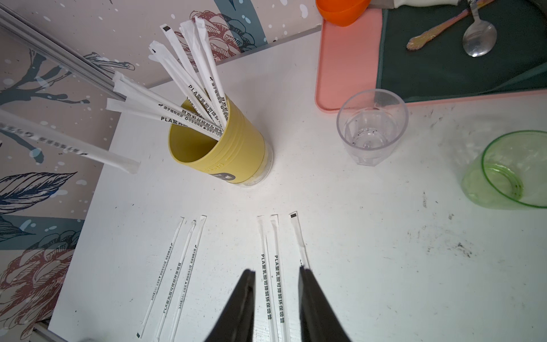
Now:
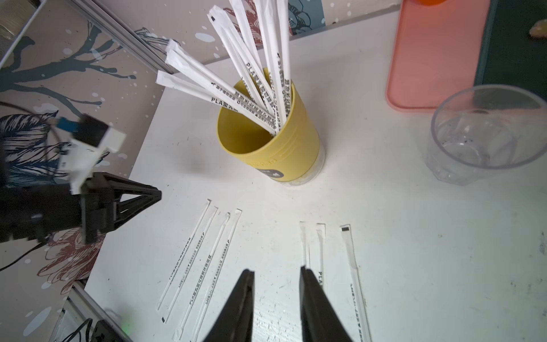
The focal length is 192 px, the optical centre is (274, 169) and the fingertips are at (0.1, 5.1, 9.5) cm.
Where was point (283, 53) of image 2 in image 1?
[214, 77]
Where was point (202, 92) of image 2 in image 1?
[152, 113]
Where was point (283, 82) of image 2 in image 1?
[219, 99]
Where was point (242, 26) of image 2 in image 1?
[180, 56]
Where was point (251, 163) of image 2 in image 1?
[203, 170]
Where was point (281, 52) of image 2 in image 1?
[212, 76]
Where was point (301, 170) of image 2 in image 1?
[250, 170]
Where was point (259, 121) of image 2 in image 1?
[207, 132]
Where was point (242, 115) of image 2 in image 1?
[191, 129]
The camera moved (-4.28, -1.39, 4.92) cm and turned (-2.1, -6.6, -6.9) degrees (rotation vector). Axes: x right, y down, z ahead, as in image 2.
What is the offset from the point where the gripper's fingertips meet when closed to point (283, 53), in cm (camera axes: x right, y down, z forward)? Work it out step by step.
In image 1: (214, 77)
Lens distortion: small
Corrected for the turn = (214, 77) rotated by (2.1, 6.6, 6.9) degrees = (248, 65)
Disparity in x = 248 − 283 = -35 px
Pixels from centre = 248 − 274 = -26 px
Depth = (focal length × move right − pixels from centre × move ahead) ÷ disparity = (192 × (-4.28) − (-26) × 4.92) ÷ (-35) = (-821.76 − (-127.92)) ÷ (-35) = -693.84 ÷ (-35) = 19.8 cm
Right of the camera ≈ 0.9 cm
Down from the camera ≈ -11.1 cm
From the fingertips = (right, down, depth) − fingertips = (0.9, -11.1, 19.8) − (0.1, 5.1, 9.5) = (0.8, -16.2, 10.3) cm
Is that point where the fingertips would close? no
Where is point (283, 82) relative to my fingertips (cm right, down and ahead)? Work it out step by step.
In image 1: (219, 99)
Lens distortion: small
Corrected for the turn = (219, 99) rotated by (2.1, 6.6, 6.9) degrees = (251, 88)
Disparity in x = 251 − 283 = -32 px
Pixels from centre = 251 − 274 = -23 px
Depth = (focal length × move right − pixels from centre × move ahead) ÷ disparity = (192 × (-4.28) − (-23) × 4.92) ÷ (-32) = (-821.76 − (-113.16)) ÷ (-32) = -708.6 ÷ (-32) = 22.1 cm
Right of the camera ≈ 1.0 cm
Down from the camera ≈ -9.3 cm
From the fingertips = (right, down, depth) − fingertips = (1.0, -9.3, 22.1) − (0.1, 5.1, 9.5) = (0.9, -14.4, 12.6) cm
Is that point where the fingertips would close? no
